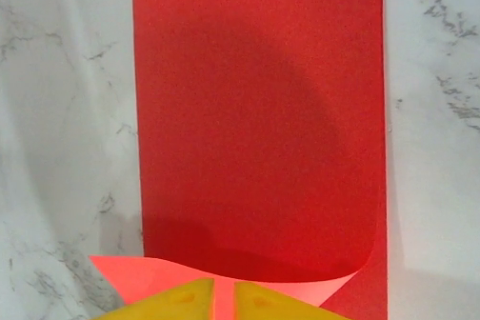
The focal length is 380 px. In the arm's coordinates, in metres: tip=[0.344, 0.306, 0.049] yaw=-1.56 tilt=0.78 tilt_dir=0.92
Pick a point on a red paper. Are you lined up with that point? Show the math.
Red paper: at (259, 63)
Where the gripper would land if it went straight down: (288, 269)
Offset right in the image ≈ -0.009 m
Offset up in the image ≈ 0.066 m
Image right, in the arm's axes = (cos(yaw), sin(yaw)) = (cos(-1.56), sin(-1.56)) = (0.011, -1.000)
Image up, in the arm's axes = (-sin(yaw), cos(yaw)) = (1.000, 0.011)
Move = offset right · image right + offset up · image up = -0.009 · (0.011, -1.000) + 0.066 · (1.000, 0.011) = (0.066, 0.010) m
Goal = tip + move = (0.344, 0.306) + (0.066, 0.010) = (0.410, 0.316) m
Length of the move = √(0.066² + 0.010²) = 0.067 m
Lined up (within 0.02 m)? 0.067 ≥ 0.02, so no
